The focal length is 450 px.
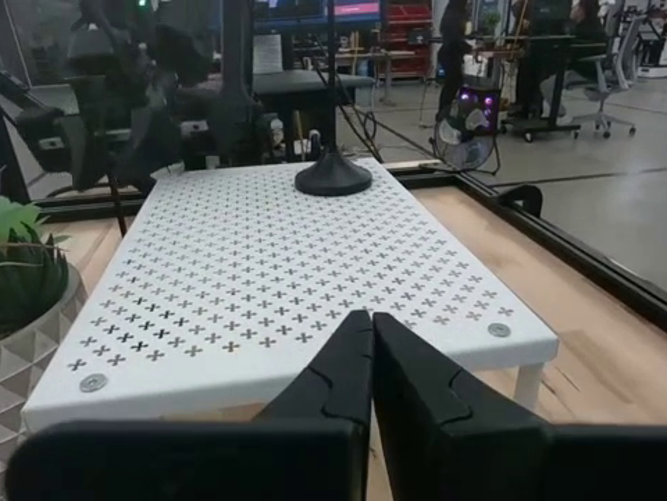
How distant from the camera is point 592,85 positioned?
14.083ft

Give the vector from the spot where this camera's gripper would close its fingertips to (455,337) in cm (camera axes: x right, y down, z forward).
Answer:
(4.4, 1.9, 8.9)

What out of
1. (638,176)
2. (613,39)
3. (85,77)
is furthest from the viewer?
(613,39)

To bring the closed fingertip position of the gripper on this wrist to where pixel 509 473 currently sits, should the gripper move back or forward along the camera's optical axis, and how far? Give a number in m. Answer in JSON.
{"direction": "back", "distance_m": 0.069}

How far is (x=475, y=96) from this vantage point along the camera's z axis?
3.579 m

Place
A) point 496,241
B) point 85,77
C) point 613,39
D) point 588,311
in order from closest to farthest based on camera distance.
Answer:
point 85,77 < point 588,311 < point 496,241 < point 613,39

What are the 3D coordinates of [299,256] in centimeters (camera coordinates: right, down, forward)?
(-2.1, 0.4, 27.0)

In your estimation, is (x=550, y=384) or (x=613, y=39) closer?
(x=550, y=384)

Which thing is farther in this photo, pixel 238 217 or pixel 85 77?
pixel 85 77

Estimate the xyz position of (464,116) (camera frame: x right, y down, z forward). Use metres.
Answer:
(1.032, -1.056, 3.561)

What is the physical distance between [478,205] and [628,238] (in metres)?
2.231

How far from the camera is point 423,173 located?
85.4 centimetres

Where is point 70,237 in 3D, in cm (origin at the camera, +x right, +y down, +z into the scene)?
(-40.4, -2.0, 68.2)

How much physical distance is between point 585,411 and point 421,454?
329mm

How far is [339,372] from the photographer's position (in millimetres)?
72

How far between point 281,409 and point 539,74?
475.4 cm

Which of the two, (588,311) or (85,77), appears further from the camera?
(588,311)

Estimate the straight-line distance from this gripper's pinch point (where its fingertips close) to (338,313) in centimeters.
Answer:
11.0

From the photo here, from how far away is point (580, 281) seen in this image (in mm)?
511

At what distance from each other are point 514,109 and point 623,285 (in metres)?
4.315

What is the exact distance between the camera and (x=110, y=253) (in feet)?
2.038

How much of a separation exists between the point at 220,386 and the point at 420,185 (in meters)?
0.702

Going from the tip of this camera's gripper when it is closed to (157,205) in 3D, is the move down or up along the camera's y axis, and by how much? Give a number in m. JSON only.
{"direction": "up", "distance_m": 0.054}

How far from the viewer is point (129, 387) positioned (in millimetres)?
175

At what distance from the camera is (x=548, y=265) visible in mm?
550

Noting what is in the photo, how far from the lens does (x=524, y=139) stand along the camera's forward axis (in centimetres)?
439.1

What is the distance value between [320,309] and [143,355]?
0.269ft
